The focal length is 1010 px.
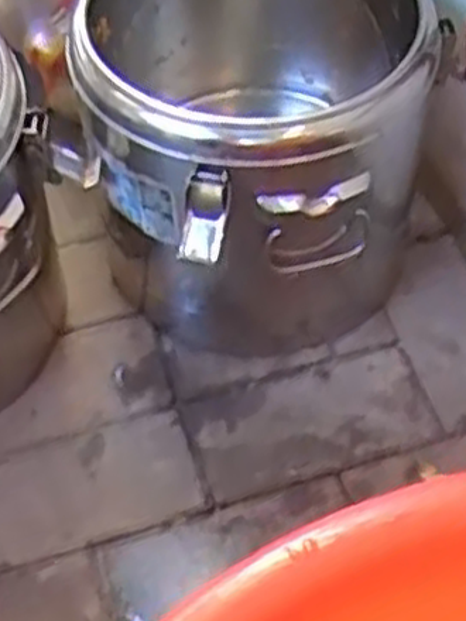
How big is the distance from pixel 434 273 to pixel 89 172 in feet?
1.15

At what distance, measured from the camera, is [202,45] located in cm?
93.9

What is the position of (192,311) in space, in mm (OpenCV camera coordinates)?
(-35, 0, 880)

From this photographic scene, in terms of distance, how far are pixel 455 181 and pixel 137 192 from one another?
0.35 meters

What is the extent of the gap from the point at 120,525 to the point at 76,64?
1.191 feet

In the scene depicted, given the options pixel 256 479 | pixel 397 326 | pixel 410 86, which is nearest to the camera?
pixel 410 86

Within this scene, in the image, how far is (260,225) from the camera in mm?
758

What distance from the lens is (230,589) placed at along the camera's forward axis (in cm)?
43.4

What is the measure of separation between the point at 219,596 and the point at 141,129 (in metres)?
0.41

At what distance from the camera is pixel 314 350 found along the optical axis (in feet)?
2.92

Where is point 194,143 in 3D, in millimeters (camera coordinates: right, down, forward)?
(-28, -121, 724)

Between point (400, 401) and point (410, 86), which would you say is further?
point (400, 401)

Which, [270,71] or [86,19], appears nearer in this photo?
[86,19]

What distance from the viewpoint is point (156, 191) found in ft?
2.47

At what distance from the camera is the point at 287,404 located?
852mm

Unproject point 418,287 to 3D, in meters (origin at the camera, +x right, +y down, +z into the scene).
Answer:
(0.171, -0.021, 0.924)

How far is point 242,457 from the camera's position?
0.82 metres

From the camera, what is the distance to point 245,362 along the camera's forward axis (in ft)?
2.88

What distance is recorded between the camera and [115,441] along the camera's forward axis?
0.83 m

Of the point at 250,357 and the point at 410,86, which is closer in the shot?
the point at 410,86

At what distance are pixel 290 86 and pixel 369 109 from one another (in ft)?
0.91

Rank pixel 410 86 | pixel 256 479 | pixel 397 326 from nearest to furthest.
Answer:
1. pixel 410 86
2. pixel 256 479
3. pixel 397 326

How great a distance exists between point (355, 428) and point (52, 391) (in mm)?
256
